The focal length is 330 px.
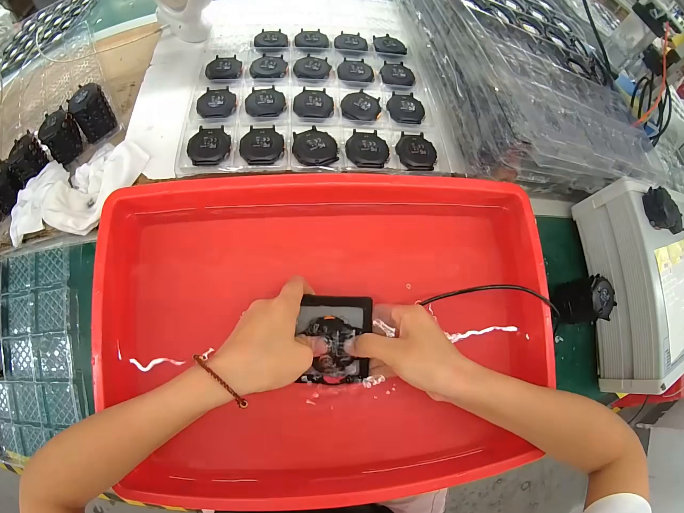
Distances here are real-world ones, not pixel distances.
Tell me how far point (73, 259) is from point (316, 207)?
30.1cm

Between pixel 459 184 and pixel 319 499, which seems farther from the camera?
pixel 459 184

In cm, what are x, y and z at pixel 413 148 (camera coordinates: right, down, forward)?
(8.3, -12.6, 36.0)

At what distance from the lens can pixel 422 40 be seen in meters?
0.408

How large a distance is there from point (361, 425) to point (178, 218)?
25.0 cm

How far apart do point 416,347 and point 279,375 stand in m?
0.106

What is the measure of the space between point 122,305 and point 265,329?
0.481 ft

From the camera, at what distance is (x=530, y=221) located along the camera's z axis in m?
0.307

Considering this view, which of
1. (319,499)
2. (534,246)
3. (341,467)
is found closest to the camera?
(319,499)

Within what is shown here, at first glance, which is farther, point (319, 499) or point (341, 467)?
point (341, 467)

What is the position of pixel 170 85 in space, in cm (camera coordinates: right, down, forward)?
(-22.4, -23.7, 35.4)

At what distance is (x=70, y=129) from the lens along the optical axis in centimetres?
27.6

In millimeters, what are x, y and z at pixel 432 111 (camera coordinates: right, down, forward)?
(117, -189, 384)

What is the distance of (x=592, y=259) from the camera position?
1.201 ft

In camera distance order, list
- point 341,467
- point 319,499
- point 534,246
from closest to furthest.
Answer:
point 319,499 → point 341,467 → point 534,246

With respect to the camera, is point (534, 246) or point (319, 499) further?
point (534, 246)

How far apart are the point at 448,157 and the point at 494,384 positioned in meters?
0.258

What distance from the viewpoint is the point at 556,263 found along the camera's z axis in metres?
0.394

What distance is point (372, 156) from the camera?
35.2 centimetres

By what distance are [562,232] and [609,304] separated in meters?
0.138

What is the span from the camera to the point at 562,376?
1.171 feet

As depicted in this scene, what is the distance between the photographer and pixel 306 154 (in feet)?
1.101

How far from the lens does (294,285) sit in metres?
0.281
